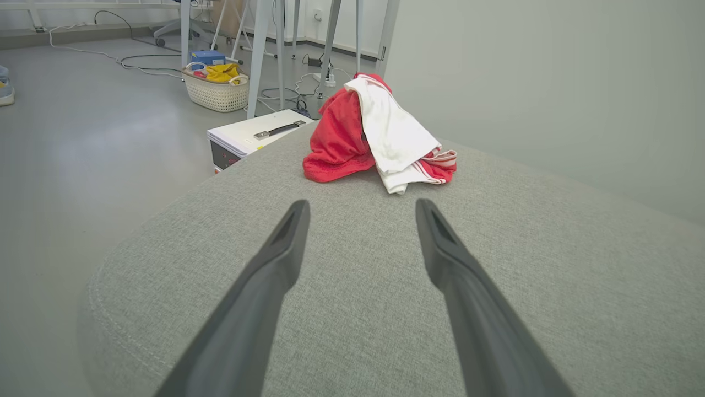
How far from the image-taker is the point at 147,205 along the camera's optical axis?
0.768 meters

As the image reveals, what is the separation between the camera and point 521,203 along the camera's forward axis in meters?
0.336

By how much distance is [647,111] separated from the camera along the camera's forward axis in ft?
1.701

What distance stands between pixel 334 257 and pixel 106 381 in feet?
0.626

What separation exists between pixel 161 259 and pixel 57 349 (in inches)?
19.17

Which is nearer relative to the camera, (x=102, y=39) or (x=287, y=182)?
(x=287, y=182)

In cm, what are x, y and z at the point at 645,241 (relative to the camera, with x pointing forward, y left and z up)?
(30.7, -35.7, -6.3)

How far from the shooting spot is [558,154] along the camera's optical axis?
63.3cm

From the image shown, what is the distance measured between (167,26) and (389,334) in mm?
2804

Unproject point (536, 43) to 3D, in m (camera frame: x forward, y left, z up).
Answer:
(0.552, -0.393, 0.308)

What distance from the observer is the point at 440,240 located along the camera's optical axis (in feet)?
0.269

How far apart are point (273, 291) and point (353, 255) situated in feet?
0.583

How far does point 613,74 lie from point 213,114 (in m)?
1.426

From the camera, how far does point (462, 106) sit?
2.239 feet

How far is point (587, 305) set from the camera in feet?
0.741

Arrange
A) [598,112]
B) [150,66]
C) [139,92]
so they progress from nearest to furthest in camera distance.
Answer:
1. [598,112]
2. [139,92]
3. [150,66]

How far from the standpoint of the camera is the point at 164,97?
4.678 ft

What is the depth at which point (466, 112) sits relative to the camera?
0.684 m

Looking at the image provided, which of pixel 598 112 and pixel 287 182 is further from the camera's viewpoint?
pixel 598 112

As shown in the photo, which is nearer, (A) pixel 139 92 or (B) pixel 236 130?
(B) pixel 236 130

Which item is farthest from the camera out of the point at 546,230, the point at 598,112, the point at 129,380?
the point at 598,112

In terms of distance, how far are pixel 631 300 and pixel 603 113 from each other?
50.6cm

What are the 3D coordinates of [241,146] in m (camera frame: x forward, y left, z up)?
(0.748, 0.305, 0.121)
